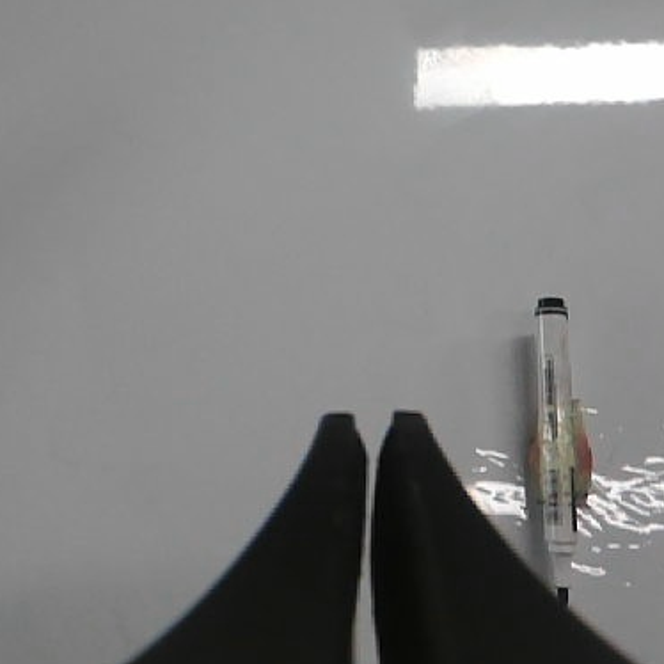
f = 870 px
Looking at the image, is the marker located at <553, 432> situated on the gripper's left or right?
Right
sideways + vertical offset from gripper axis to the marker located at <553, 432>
Right 3.4 inches; down 6.2 inches
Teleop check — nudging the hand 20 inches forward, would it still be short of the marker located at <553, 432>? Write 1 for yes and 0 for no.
0
